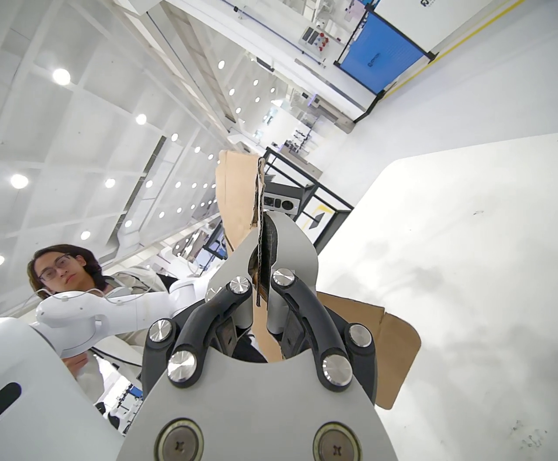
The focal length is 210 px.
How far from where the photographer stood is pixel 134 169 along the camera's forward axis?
4.380m

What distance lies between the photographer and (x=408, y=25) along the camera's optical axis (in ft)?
7.514

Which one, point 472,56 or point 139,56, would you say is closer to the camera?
point 472,56

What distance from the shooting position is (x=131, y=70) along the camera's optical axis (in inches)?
127.50

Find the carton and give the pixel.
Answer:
(236,196)

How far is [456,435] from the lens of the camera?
0.168m

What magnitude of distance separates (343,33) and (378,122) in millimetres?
1793

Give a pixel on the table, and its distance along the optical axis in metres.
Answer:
[435, 261], 0.301 metres

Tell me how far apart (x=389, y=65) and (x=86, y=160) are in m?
5.019

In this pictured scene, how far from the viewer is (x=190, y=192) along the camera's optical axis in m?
6.346

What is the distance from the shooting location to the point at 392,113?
2933 mm

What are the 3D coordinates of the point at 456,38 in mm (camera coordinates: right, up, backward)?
(2290, 2228, -2114)

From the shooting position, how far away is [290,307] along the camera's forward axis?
8.1cm

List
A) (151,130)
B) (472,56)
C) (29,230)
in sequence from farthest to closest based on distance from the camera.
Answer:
(151,130) → (29,230) → (472,56)

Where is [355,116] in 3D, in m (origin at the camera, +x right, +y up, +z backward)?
(1.801, 2.187, -4.016)

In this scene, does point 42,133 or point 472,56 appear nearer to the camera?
point 472,56

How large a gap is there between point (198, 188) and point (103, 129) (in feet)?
10.294

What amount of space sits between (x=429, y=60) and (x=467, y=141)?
2.261m

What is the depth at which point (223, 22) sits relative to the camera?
9.665 feet
